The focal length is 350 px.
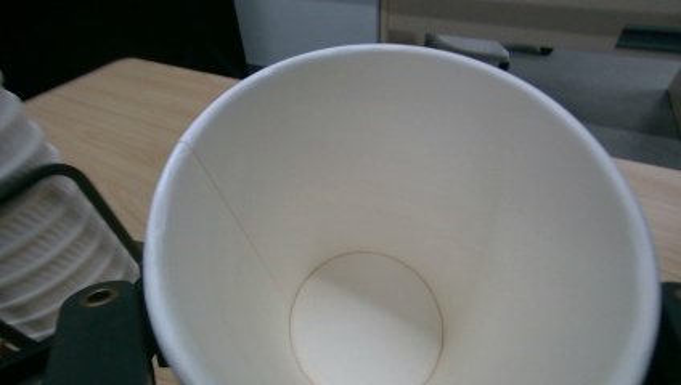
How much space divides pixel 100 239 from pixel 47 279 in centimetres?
3.0

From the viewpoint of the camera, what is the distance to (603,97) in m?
1.54

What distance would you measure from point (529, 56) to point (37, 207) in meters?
2.22

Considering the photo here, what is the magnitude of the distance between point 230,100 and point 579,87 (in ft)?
6.48

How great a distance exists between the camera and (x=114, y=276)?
0.21 metres

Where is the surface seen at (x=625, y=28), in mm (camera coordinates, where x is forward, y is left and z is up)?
(1098, -904, 520)

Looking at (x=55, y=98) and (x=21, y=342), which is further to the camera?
(x=55, y=98)

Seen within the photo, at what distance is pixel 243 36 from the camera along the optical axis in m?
1.70

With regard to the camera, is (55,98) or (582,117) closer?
(55,98)

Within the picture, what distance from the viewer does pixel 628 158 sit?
1.24 meters

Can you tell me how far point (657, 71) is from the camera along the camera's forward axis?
168.0 cm

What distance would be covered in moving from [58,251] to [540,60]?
2.21 m

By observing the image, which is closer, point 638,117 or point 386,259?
point 386,259

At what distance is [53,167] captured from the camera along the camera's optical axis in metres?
0.16

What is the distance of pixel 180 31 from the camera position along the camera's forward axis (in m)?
1.33

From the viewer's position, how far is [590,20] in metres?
1.14

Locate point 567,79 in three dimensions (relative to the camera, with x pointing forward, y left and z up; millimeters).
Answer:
(1686, -1109, 550)

